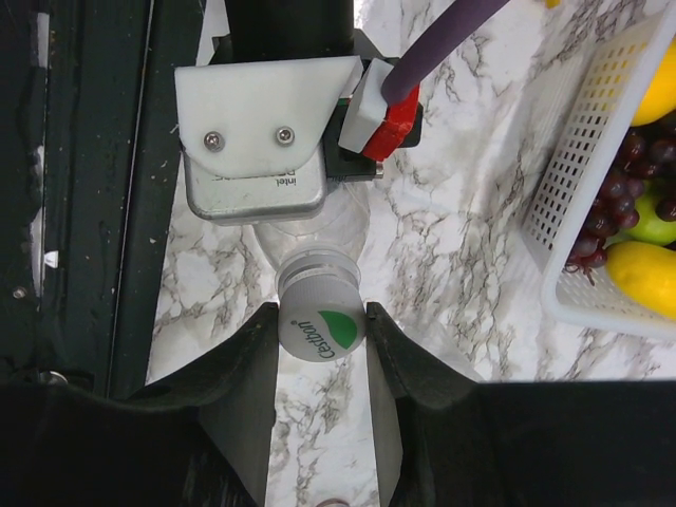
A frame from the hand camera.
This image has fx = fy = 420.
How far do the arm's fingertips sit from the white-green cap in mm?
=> 10 mm
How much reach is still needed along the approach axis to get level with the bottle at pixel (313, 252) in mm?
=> 19 mm
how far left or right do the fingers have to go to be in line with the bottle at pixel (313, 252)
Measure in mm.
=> Left by 4 mm
